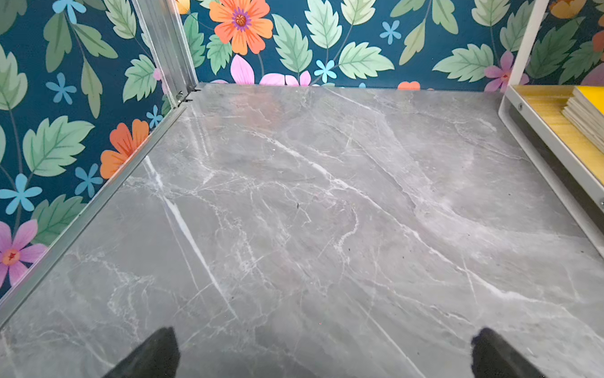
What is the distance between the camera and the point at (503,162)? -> I'd estimate 28.0 centimetres.
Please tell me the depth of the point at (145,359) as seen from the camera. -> Roughly 8.4 centimetres.
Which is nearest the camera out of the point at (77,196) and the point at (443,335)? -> The point at (443,335), I think.
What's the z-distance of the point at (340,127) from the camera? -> It's 34.2 centimetres away.
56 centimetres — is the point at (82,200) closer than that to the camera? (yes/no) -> yes
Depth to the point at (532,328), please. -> 17.7 centimetres, roughly.
